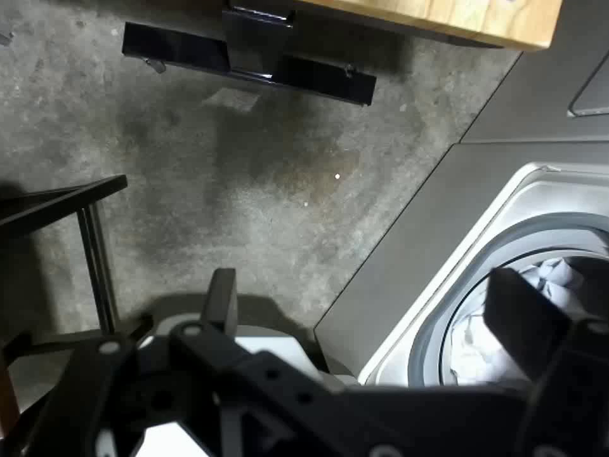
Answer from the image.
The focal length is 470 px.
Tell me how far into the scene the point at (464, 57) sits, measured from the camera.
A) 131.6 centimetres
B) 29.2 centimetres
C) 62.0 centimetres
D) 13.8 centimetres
A) 131.6 centimetres
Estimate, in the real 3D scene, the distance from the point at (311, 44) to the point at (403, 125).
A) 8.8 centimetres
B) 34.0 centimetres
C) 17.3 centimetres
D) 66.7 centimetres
B) 34.0 centimetres
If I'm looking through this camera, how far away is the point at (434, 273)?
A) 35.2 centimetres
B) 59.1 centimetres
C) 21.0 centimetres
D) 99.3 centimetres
D) 99.3 centimetres
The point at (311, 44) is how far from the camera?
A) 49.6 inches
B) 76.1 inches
A) 49.6 inches
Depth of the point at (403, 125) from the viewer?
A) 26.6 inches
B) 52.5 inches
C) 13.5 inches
B) 52.5 inches
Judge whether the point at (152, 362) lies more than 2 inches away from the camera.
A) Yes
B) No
A) Yes
